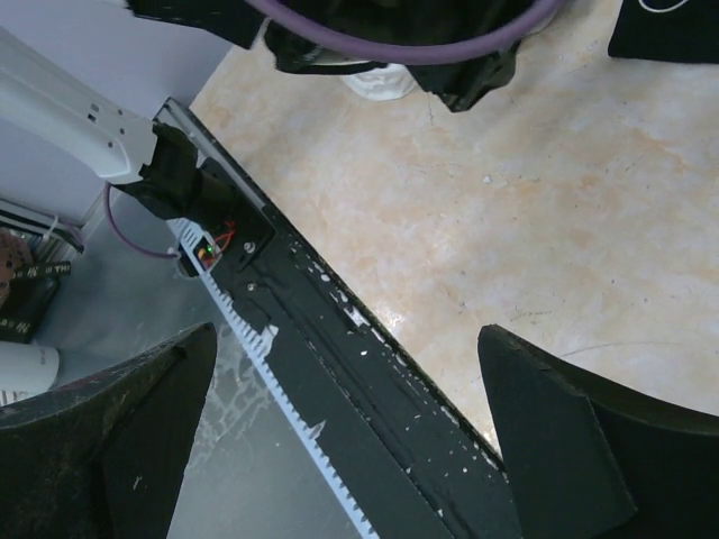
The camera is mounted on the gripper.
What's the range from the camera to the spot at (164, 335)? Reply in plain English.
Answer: The spot at (164, 335) lies at roughly 0.577 meters from the camera.
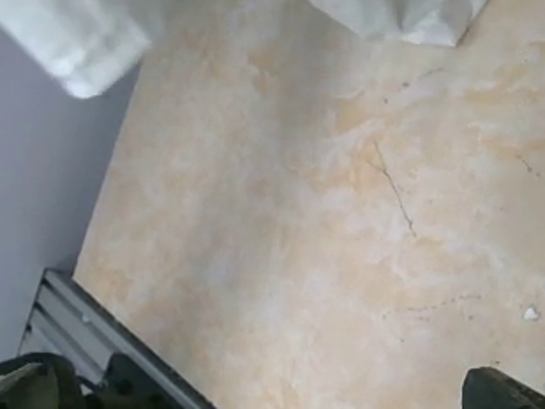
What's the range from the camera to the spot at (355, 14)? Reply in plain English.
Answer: The spot at (355, 14) lies at roughly 0.428 meters from the camera.
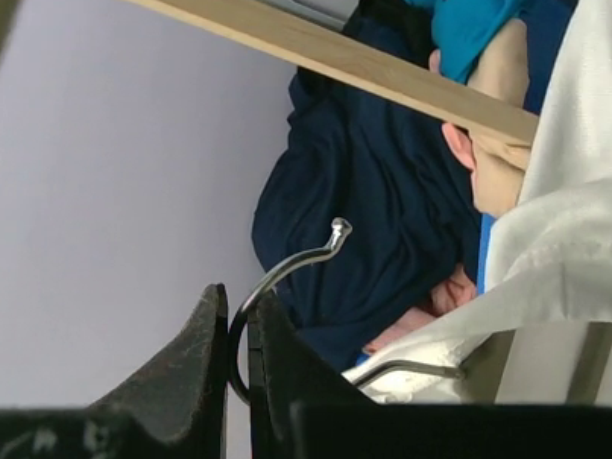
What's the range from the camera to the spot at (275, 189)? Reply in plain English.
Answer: The spot at (275, 189) lies at roughly 0.705 meters from the camera.
